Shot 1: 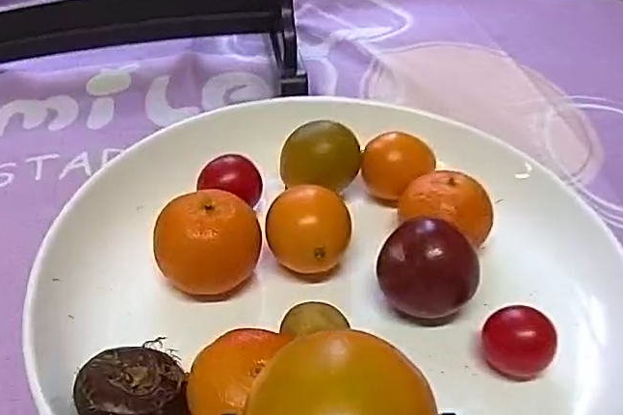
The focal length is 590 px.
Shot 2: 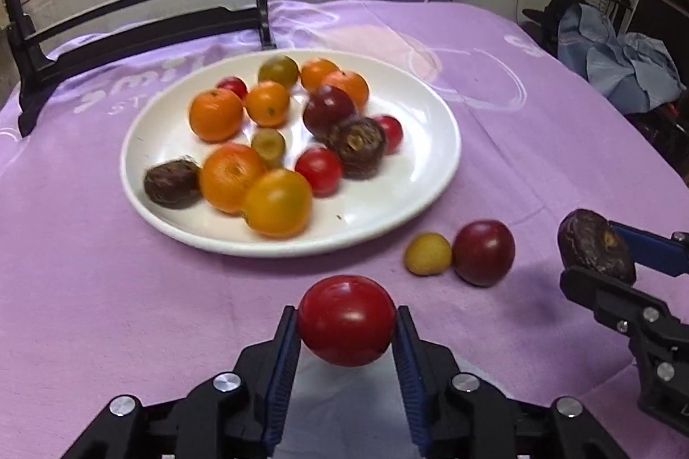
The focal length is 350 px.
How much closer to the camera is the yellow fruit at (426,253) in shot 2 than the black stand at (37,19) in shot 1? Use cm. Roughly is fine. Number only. 14
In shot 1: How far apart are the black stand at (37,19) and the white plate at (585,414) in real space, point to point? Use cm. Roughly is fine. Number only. 40
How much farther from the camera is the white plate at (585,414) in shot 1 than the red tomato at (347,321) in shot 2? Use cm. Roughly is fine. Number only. 11
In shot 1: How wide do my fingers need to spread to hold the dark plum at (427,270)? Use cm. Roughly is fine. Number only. 4
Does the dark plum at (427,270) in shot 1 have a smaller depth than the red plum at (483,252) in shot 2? No.
